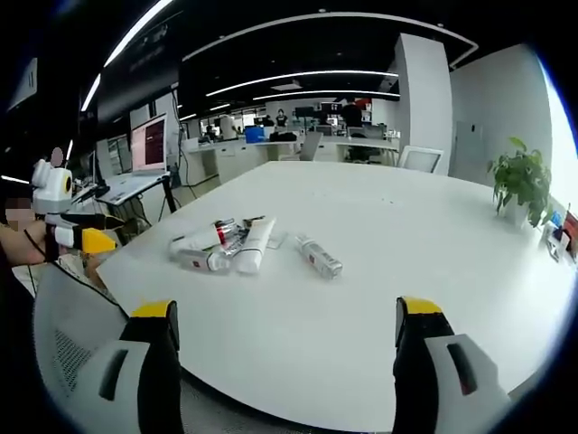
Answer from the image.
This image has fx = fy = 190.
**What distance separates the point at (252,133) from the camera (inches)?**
Somewhere near 108.7in.

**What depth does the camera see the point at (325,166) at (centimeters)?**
Depth: 103.4cm.

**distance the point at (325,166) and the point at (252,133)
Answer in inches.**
I'd say 84.6in.

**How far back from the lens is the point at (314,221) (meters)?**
0.487m from the camera.

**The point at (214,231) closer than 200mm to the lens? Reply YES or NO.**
NO.

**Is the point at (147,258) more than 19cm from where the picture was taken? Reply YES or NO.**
YES.

